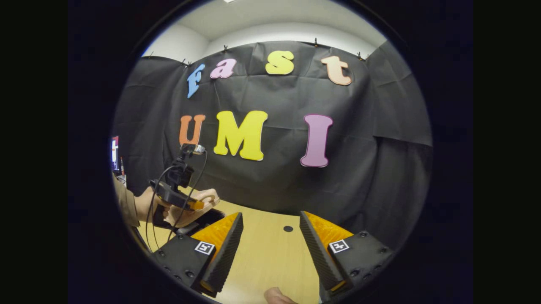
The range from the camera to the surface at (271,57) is 71 cm.
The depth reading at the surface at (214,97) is 85 cm.
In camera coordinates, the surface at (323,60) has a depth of 65 cm.
